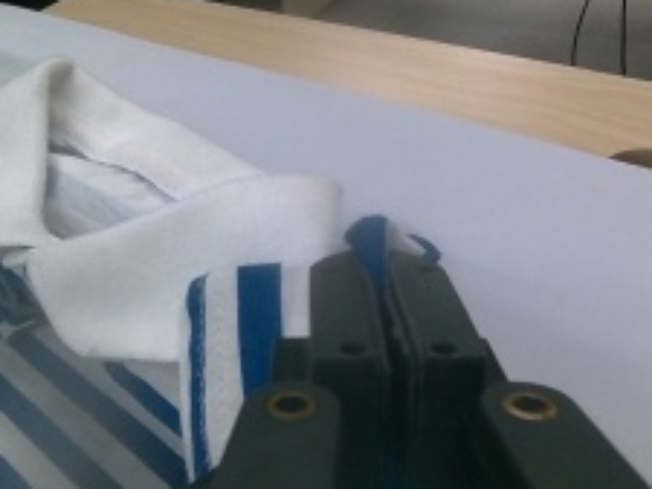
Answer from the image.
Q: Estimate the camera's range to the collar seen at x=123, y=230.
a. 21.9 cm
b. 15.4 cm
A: b
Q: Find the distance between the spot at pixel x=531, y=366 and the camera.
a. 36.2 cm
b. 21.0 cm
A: b
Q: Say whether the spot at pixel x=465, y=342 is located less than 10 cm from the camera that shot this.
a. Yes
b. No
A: a
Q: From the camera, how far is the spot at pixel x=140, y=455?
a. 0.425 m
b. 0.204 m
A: b
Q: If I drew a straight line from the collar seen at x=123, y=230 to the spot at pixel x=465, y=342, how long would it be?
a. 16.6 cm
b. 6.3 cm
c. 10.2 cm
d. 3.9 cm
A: c
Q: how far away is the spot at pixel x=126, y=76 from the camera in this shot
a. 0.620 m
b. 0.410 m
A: b
